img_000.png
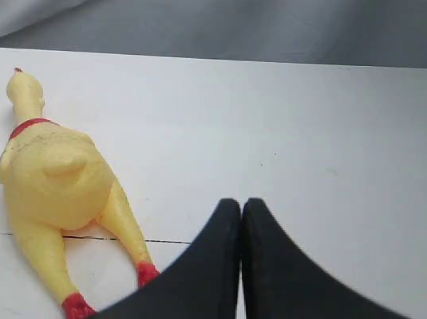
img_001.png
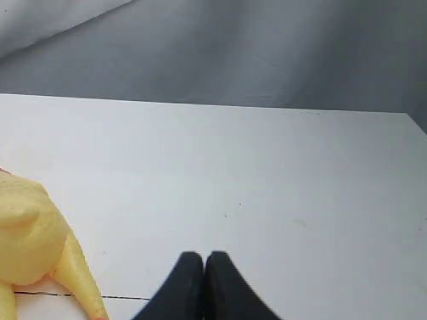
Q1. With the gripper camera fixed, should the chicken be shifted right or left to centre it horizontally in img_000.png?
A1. right

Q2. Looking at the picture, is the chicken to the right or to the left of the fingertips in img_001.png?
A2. left

